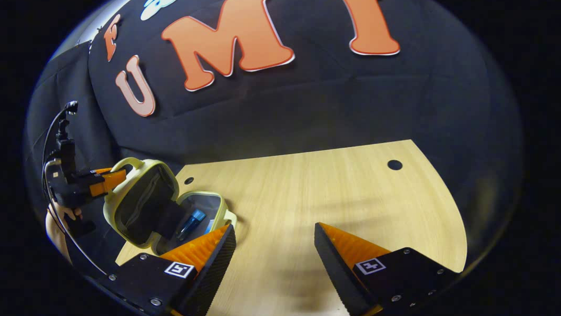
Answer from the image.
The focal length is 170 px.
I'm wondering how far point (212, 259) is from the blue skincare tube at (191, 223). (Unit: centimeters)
46.1

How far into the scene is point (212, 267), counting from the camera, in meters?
0.078

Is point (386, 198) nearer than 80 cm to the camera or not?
yes

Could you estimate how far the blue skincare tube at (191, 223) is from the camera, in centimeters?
44.7

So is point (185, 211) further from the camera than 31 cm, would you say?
yes

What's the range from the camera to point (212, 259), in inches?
3.3

